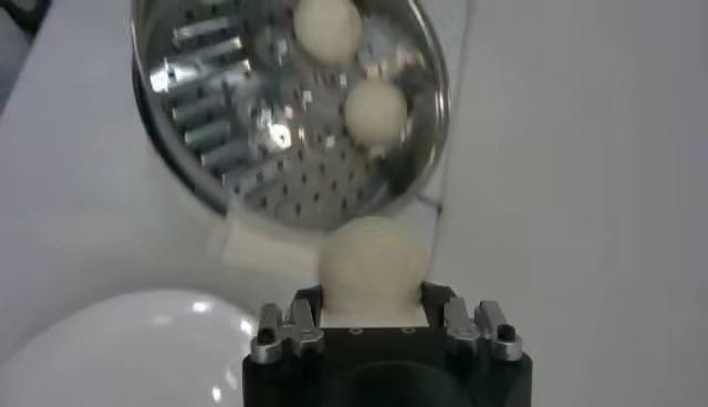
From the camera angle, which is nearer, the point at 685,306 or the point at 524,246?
the point at 685,306

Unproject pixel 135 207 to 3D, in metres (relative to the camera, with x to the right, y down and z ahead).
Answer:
(-0.260, -0.001, 0.426)

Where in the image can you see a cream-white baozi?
(373, 264)

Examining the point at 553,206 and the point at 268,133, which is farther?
the point at 553,206

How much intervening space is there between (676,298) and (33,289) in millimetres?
629

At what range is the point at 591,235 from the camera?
420mm

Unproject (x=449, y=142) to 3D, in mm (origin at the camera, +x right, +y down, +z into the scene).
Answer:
(168, -121, 674)

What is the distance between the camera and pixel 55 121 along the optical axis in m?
0.398

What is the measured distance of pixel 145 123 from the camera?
29.9 cm

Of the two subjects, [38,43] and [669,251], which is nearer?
[669,251]

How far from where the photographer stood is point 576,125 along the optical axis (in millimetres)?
481

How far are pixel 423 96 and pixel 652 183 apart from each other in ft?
0.851

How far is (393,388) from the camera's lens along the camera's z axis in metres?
0.124

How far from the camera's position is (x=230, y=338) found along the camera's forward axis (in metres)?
0.447

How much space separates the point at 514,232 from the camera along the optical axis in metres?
0.506

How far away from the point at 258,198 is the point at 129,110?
0.221 m

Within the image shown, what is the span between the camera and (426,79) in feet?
1.298

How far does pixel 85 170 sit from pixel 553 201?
56.3cm
